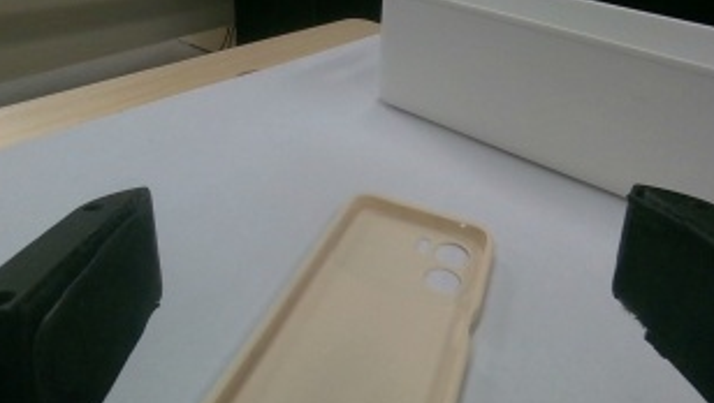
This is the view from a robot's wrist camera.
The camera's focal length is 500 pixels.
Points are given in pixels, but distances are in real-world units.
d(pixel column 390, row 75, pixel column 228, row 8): 1574 millimeters.
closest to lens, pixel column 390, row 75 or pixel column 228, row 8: Pixel column 390, row 75.
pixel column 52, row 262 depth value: 63 millimeters.
